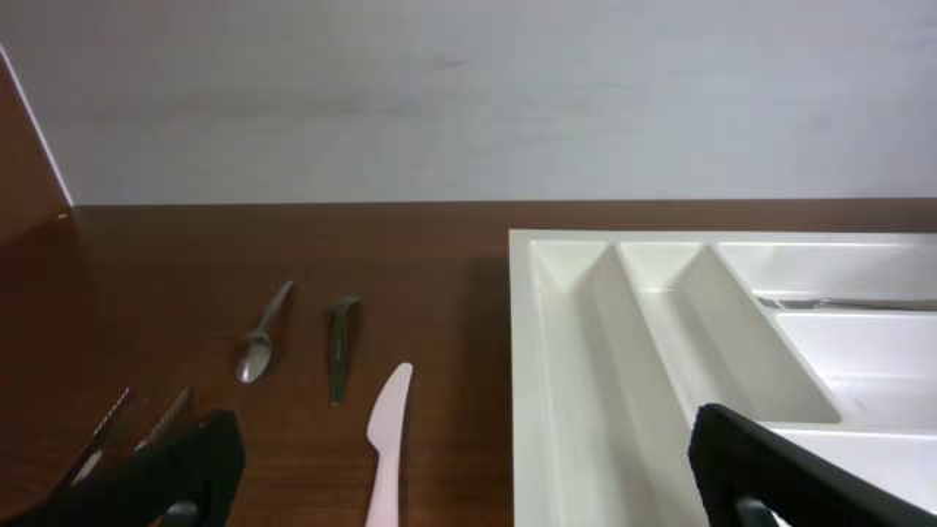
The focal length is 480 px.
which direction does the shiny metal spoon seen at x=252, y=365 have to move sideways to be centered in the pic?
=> right
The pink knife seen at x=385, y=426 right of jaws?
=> no
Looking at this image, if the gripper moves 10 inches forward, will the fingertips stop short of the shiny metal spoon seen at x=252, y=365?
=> no
